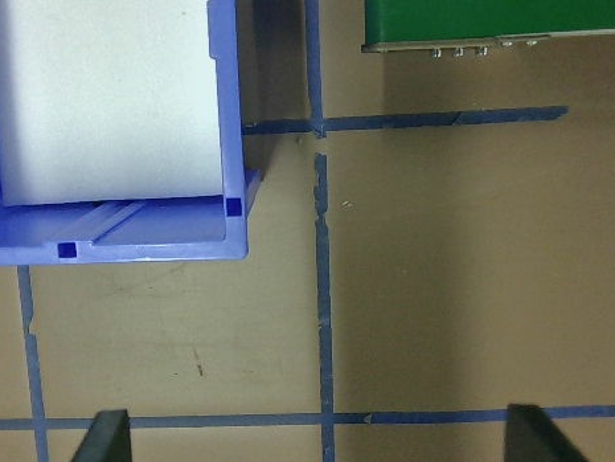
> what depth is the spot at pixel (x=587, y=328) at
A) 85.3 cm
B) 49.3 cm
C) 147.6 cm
B)
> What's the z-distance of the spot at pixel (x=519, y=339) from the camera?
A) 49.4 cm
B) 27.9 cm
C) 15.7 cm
A)
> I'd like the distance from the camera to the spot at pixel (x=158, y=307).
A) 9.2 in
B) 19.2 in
B)
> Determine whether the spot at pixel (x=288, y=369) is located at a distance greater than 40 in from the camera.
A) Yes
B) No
B)
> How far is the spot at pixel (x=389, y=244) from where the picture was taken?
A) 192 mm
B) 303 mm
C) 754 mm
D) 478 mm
D)
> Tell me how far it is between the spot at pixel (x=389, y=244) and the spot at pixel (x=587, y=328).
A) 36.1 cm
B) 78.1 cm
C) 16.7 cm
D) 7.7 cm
C)
